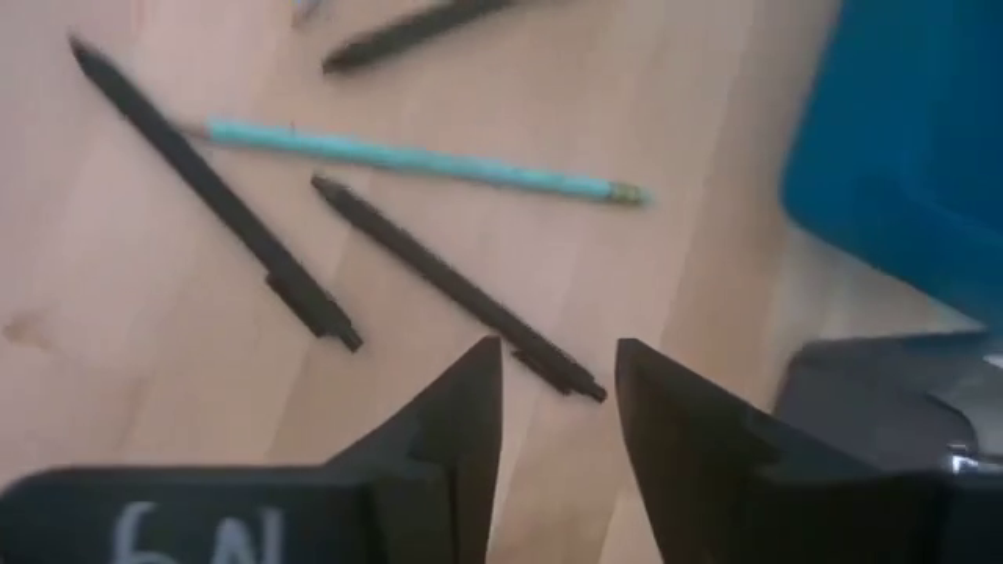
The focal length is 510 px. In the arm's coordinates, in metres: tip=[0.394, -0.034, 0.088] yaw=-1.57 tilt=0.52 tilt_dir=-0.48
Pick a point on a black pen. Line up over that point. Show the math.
Black pen: at (455, 290)
Going straight down, the gripper lands at: (466, 347)
Gap right in the image ≈ -0.006 m
Gap up in the image ≈ 0.022 m
Image right, in the arm's axes = (cos(yaw), sin(yaw)) = (cos(-1.57), sin(-1.57)) = (0.001, -1.000)
Image up, in the arm's axes = (-sin(yaw), cos(yaw)) = (1.000, 0.001)
Move = gap right × image right + gap up × image up = -0.006 × (0.001, -1.000) + 0.022 × (1.000, 0.001) = (0.022, 0.006) m
Goal = tip + move = (0.394, -0.034) + (0.022, 0.006) = (0.416, -0.028) m
Length of the move = √(0.022² + 0.006²) = 0.023 m
Lined up before moving (within 0.02 m)? 0.023 ≥ 0.02, so no
